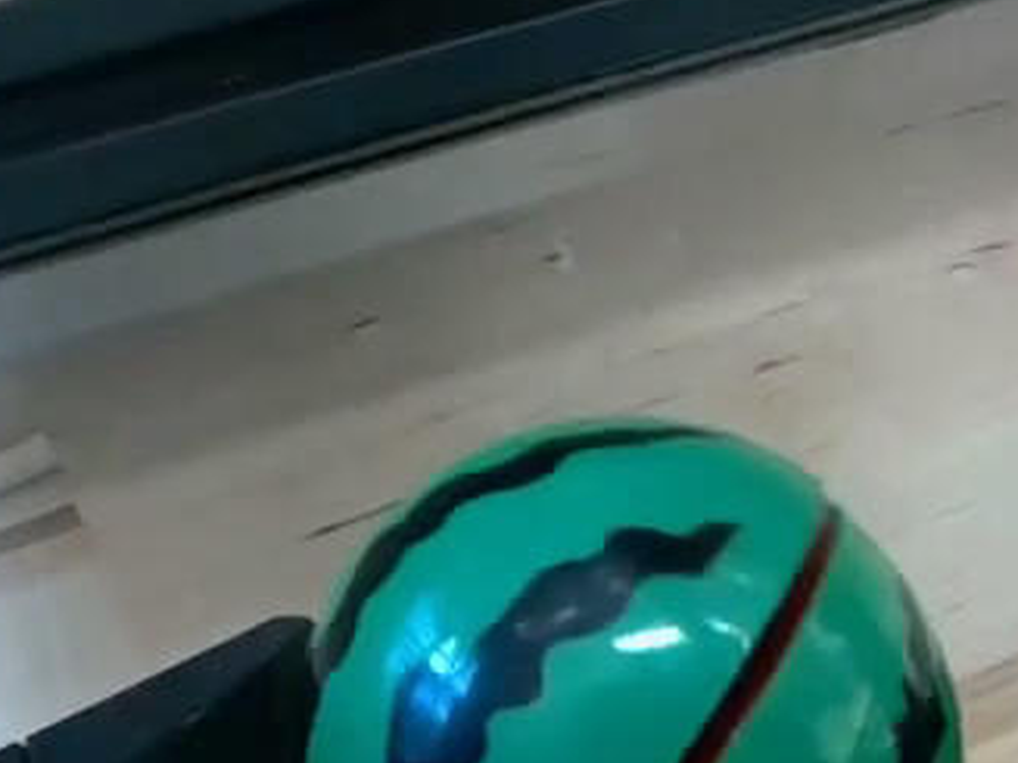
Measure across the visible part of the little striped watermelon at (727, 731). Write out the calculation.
True span ≈ 5.8 cm
Endpoints: (309, 731), (960, 731)
Span in the image = 960 - 309 = 651 px
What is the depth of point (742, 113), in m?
0.119
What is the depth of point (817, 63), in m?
0.120
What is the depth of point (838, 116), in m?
0.122
